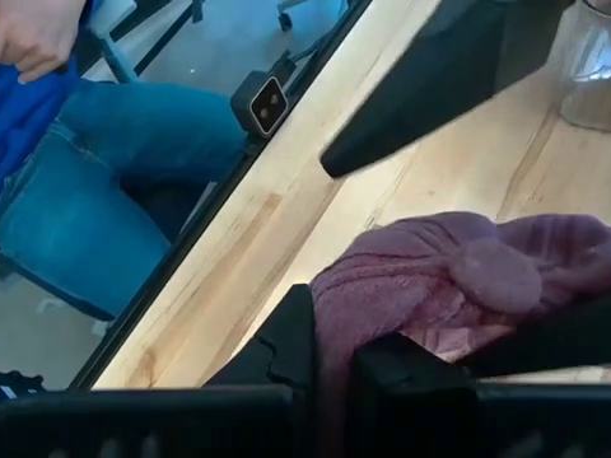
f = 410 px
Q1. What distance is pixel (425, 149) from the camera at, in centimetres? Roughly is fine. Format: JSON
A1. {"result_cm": 37}

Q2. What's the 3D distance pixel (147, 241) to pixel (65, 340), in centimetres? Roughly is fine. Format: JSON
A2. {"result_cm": 87}

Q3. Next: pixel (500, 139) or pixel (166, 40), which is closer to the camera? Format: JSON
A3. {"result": "pixel (500, 139)"}

